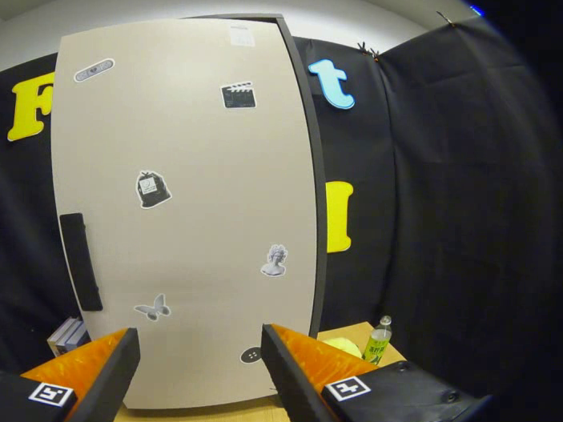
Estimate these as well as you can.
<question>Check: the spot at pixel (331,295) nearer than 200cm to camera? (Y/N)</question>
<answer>Y</answer>
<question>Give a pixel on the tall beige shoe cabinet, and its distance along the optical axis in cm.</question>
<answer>(193,211), 30.6cm</answer>
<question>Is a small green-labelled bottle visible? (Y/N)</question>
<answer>Y</answer>
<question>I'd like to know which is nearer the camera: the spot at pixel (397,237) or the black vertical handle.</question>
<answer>the black vertical handle</answer>
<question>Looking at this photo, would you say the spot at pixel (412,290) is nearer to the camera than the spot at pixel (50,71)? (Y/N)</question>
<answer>N</answer>
